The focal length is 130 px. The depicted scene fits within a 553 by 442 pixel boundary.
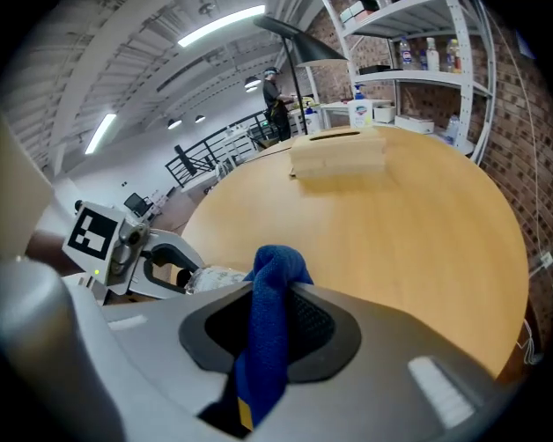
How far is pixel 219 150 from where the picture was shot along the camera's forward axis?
2.928 m

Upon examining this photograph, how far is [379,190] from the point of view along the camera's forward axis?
225 mm

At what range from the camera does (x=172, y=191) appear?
349.7cm

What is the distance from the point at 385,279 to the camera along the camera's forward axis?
0.439 feet

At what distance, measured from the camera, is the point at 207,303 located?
0.063 m

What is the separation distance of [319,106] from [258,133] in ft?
5.609

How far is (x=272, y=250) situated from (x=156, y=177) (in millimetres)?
4838

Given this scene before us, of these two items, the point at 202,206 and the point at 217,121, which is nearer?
the point at 202,206

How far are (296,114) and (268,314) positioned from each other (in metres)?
2.379

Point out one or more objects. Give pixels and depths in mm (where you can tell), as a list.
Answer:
- blue cloth (270, 335): 70 mm
- bottle (209, 277)

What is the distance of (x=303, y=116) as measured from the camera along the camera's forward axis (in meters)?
0.381

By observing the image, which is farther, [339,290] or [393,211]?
[393,211]

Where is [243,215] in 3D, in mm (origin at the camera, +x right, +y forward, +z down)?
(-83, 326, -14)

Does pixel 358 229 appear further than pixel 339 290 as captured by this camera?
Yes

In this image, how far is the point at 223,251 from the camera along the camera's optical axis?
268mm

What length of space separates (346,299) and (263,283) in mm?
53

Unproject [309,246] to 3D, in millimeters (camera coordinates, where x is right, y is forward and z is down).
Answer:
(53, 208, 40)

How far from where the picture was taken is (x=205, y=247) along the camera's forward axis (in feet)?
0.970
